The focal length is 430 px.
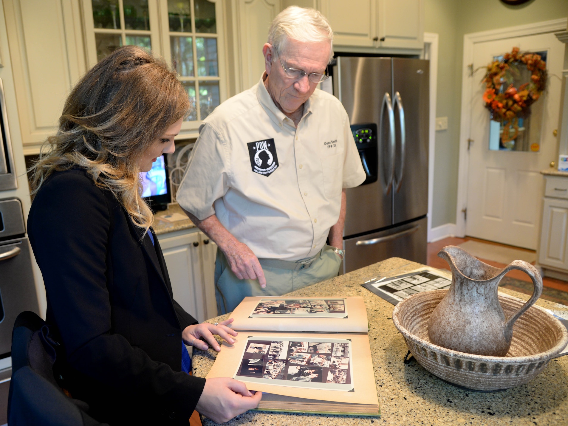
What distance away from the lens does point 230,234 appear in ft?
4.70

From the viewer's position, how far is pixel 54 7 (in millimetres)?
2075

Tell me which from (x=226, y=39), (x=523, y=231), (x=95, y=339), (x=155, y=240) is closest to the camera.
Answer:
(x=95, y=339)

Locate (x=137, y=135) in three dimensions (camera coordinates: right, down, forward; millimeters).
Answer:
(-283, -150, 838)

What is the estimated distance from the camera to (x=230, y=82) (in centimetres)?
272

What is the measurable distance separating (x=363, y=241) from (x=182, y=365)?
201cm

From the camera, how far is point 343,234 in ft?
9.17

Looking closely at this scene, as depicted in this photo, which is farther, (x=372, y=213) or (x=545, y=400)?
(x=372, y=213)

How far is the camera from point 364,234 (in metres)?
2.88

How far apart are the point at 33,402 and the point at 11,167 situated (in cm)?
158

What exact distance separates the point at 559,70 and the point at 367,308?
12.6 feet

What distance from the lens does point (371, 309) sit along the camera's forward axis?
3.82 feet

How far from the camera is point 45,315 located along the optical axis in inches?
81.0

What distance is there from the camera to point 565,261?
3.60 m

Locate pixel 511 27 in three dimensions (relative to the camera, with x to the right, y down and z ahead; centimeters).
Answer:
(216, -176, 414)

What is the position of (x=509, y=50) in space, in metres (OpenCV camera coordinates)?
(2.17, -1.56, 4.21)

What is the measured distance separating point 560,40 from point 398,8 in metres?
1.42

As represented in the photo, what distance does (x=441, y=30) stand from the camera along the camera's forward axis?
4.39 meters

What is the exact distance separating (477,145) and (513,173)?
0.47 meters

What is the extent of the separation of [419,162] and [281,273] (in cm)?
200

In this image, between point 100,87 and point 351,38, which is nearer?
point 100,87

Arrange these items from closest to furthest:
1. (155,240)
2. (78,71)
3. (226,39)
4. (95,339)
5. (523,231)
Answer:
(95,339), (155,240), (78,71), (226,39), (523,231)

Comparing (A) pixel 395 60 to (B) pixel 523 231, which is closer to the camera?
(A) pixel 395 60
